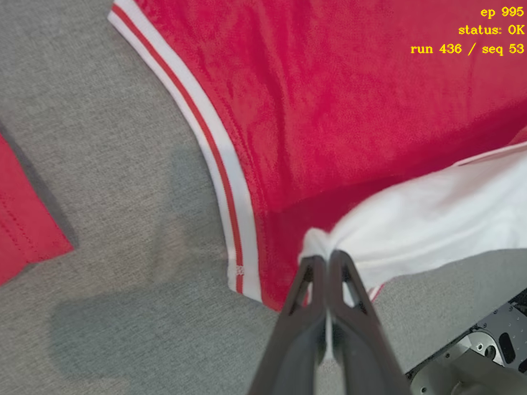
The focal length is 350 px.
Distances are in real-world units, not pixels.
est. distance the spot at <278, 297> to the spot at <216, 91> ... 115 millimeters
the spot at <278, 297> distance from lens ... 197 millimeters
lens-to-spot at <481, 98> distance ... 217 millimeters
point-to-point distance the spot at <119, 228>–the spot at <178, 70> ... 84 millimeters
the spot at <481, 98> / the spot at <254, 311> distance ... 203 millimeters
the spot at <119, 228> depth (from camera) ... 190 millimeters
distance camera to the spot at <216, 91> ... 190 millimeters
